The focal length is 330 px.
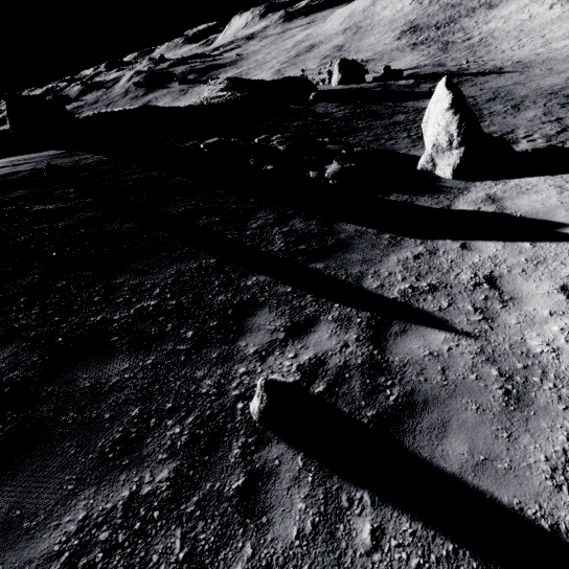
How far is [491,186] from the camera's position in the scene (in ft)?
30.7

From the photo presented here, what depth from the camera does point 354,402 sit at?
12.4 ft

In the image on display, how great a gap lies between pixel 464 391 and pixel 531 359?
3.58 ft

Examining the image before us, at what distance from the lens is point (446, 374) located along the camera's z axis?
3973 millimetres

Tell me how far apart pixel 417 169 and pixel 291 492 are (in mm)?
11038

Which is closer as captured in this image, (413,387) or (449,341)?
(413,387)

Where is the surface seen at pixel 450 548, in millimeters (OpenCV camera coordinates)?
(1304, 2078, 2564)

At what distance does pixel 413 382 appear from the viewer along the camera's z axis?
12.9 ft

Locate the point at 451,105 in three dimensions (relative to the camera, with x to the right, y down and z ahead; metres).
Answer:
(5.05, -5.42, 10.09)

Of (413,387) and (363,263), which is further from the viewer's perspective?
(363,263)

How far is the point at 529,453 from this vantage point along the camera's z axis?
3115mm

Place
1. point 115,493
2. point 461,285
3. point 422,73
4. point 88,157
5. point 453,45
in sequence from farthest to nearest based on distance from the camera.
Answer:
point 453,45
point 422,73
point 88,157
point 461,285
point 115,493

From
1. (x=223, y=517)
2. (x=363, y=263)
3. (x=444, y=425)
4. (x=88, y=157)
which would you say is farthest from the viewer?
(x=88, y=157)

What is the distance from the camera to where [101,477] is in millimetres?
3209

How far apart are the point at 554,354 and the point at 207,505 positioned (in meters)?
4.31

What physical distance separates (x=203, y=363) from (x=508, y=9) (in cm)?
9631

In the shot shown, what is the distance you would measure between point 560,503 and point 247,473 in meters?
2.73

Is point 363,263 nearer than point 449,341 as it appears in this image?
No

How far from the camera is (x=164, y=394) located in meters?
4.00

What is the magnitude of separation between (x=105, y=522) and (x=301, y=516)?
1693 mm

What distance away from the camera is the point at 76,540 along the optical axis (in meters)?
2.78

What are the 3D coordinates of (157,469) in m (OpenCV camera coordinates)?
(-1.24, 1.80, 3.27)

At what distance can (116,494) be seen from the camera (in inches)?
121
